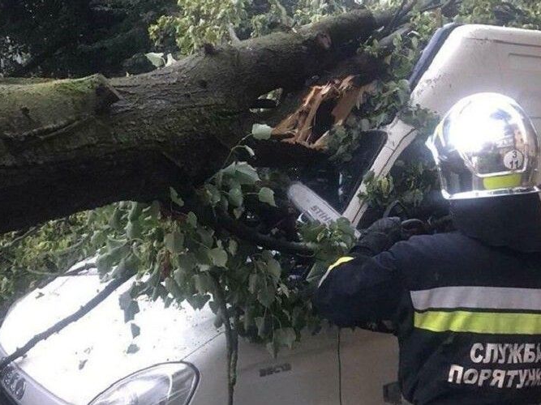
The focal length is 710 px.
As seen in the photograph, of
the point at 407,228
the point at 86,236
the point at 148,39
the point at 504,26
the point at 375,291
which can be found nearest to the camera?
the point at 375,291

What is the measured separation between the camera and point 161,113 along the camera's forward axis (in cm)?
235

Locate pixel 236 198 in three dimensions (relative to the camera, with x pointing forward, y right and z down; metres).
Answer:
(2.47, -0.12, -0.01)

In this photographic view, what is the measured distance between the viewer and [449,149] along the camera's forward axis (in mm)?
2411

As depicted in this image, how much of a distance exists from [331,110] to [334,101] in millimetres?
45

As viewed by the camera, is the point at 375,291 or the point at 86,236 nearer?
the point at 375,291

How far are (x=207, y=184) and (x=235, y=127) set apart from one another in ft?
1.05

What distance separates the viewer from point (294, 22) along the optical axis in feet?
13.4

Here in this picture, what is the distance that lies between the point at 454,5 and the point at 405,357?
2776 millimetres

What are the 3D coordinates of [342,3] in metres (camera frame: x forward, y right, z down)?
(4.12, 0.42, -1.16)

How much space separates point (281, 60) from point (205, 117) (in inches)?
32.4

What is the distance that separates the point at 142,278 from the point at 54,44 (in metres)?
8.84

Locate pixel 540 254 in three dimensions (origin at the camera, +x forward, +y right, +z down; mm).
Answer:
(2326, 889, 172)

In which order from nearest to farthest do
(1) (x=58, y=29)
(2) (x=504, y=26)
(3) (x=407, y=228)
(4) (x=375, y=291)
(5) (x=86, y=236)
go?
1. (4) (x=375, y=291)
2. (3) (x=407, y=228)
3. (5) (x=86, y=236)
4. (2) (x=504, y=26)
5. (1) (x=58, y=29)

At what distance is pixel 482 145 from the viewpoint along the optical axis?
232 cm

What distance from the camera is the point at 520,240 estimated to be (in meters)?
2.23

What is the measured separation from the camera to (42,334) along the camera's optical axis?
2.81 metres

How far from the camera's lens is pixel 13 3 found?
1029 cm

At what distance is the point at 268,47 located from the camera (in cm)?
317

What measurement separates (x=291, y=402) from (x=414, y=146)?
129cm

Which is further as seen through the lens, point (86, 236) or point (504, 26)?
point (504, 26)

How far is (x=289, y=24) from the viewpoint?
151 inches
